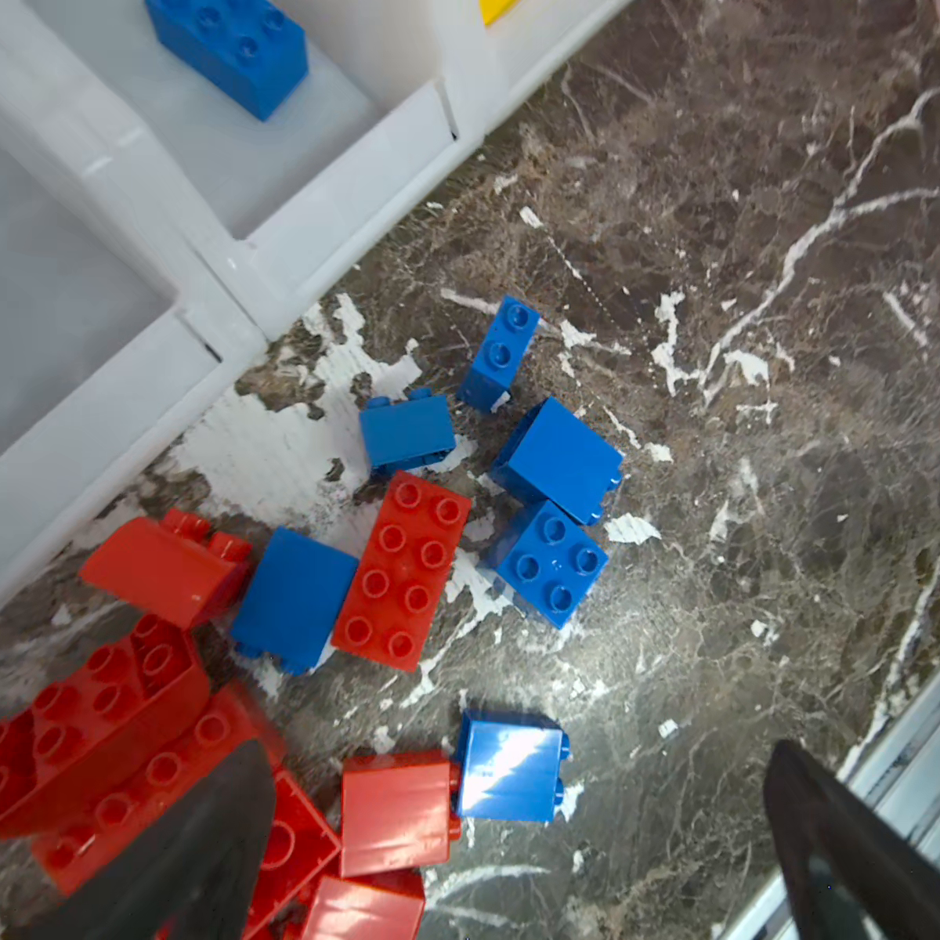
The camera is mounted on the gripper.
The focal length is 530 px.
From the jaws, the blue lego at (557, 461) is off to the right as seen in the photo.
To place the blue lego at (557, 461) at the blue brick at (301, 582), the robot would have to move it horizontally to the left in the image.
